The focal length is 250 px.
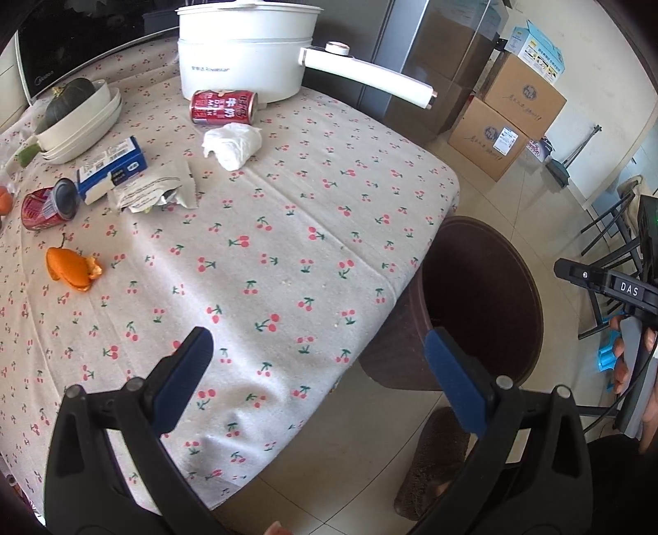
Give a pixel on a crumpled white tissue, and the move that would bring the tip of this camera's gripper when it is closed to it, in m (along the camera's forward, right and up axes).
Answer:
(232, 144), offset (0.098, -0.087, 0.152)

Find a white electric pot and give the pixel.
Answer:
[246, 54]

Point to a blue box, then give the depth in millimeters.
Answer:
(110,166), 198 millimeters

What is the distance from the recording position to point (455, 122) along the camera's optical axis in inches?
41.37

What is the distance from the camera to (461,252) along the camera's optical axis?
37.5 cm

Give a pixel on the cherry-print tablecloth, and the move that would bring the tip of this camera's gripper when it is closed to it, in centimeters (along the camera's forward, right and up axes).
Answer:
[288, 230], offset (9.1, -2.6, 6.0)

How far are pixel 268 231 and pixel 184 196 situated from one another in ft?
0.297

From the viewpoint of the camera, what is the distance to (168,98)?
1.073ft

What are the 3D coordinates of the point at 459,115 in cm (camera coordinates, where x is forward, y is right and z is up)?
(99.1, 72.2, 73.5)

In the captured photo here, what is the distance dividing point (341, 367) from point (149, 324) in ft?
0.505

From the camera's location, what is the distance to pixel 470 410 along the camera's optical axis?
6.1 centimetres

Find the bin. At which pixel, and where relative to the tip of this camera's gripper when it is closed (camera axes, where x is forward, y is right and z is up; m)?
(480,304), offset (0.272, 0.309, -0.051)

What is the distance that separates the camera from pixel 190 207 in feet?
0.707

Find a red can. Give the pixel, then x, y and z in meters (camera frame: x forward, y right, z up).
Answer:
(223, 107), at (0.266, -0.120, 0.193)

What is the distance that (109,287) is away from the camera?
0.170 m

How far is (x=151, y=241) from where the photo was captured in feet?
0.628

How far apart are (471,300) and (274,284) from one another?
40.6cm

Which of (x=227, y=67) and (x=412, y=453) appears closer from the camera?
(x=227, y=67)

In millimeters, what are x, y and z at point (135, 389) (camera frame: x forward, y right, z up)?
(56, -57, -41)

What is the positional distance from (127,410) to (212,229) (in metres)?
0.181

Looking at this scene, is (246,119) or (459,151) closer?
(246,119)

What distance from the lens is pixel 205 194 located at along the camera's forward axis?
229 mm

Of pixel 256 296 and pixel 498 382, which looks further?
pixel 256 296
